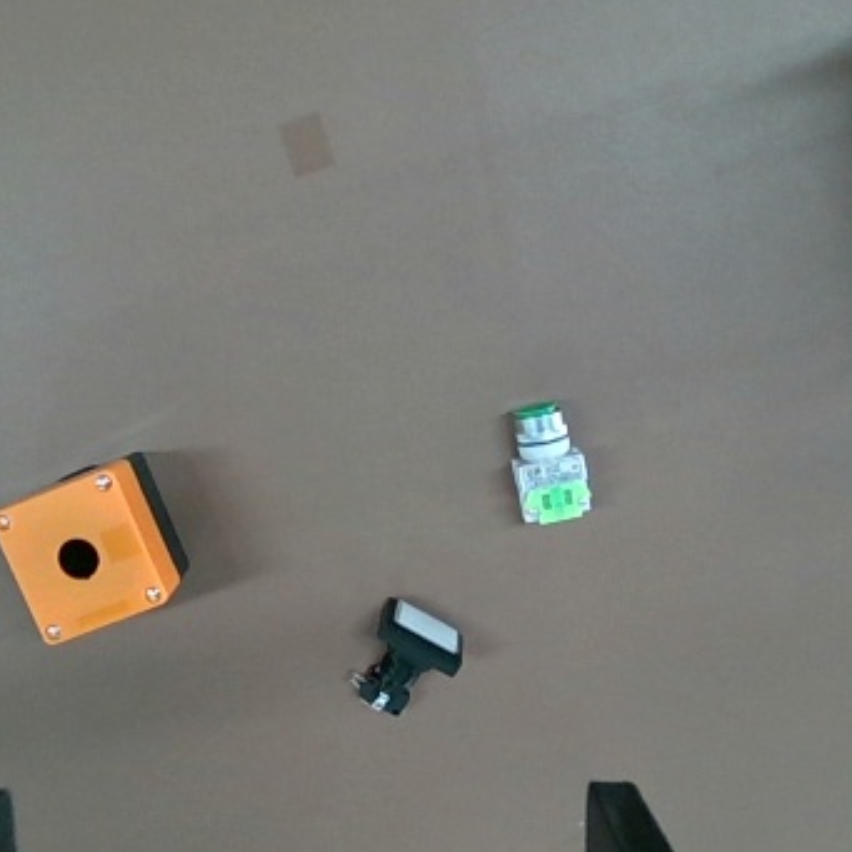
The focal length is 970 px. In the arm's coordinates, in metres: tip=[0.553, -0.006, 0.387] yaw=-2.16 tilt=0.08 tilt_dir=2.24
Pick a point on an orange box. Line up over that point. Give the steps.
Orange box: pixel (96, 555)
Spot straight below the gripper: (366, 441)
Offset right in the image ≈ -0.142 m
Offset up in the image ≈ -0.050 m
Image right, in the arm's axes = (cos(yaw), sin(yaw)) = (cos(-2.16), sin(-2.16)) = (-0.556, -0.831)
Image up, in the arm's axes = (-sin(yaw), cos(yaw)) = (0.831, -0.556)
Move = offset right · image right + offset up · image up = -0.142 · (-0.556, -0.831) + (-0.050) · (0.831, -0.556) = (0.037, 0.146) m
Goal = tip + move = (0.553, -0.006) + (0.037, 0.146) = (0.590, 0.140) m
Distance to move = √(0.037² + 0.146²) = 0.151 m
Already lined up (within 0.02 m)? 0.151 ≥ 0.02, so no
